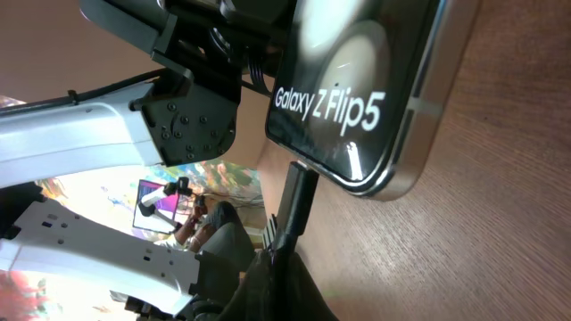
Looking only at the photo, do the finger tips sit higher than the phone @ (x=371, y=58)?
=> No.
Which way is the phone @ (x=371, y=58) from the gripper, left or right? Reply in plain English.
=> With the gripper as reference, the phone @ (x=371, y=58) sits to the right.
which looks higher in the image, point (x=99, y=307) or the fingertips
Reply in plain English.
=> In the image, the fingertips appear higher than point (x=99, y=307).
